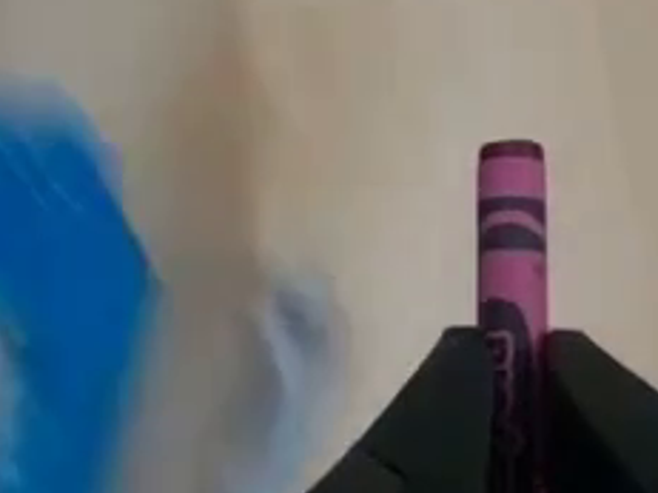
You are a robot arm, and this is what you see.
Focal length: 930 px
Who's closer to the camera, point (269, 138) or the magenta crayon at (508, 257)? the magenta crayon at (508, 257)
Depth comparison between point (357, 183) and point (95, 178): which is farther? point (357, 183)
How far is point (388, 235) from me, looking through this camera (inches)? roughly 8.8in
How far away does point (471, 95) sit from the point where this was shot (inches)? roughly 9.0in
